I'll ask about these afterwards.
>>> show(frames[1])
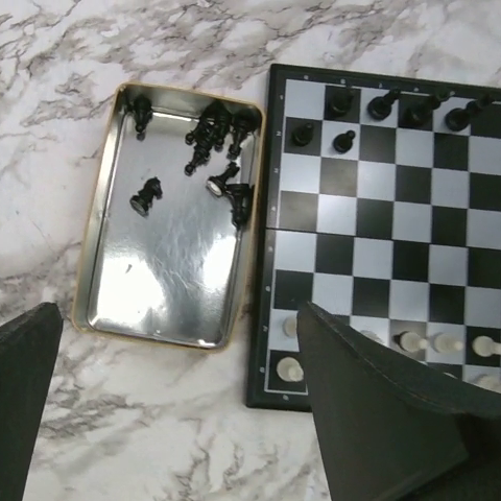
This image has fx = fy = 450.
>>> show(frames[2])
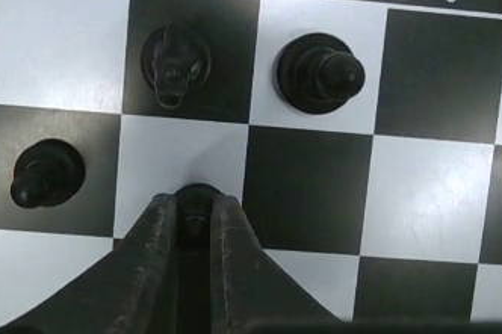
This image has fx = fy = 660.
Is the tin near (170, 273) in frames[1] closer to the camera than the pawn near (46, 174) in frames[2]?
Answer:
No.
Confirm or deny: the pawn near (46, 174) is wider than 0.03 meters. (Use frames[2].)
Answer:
No.
